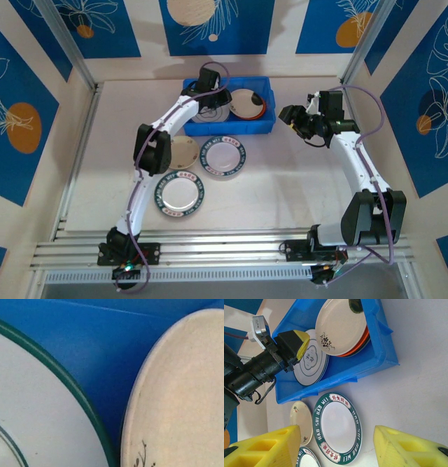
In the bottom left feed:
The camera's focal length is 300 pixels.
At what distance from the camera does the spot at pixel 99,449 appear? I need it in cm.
Approximately 13.9 cm.
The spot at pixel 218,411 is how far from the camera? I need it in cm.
Approximately 16.5 cm.
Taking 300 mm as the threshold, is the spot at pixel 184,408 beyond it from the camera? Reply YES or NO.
NO.
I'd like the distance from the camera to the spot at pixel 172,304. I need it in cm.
Approximately 16.4 cm.
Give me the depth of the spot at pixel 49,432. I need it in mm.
Approximately 134 mm.
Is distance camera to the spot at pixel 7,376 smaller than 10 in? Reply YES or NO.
YES.
